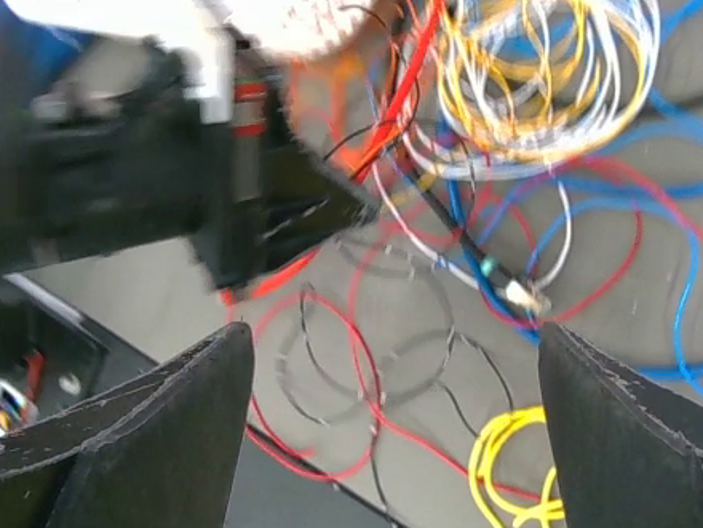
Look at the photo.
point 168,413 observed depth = 3.8 inches
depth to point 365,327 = 16.0 inches
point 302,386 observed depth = 16.7 inches
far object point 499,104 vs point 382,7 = Point 382,7
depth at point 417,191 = 15.8 inches
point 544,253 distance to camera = 13.9 inches
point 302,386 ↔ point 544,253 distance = 7.1 inches
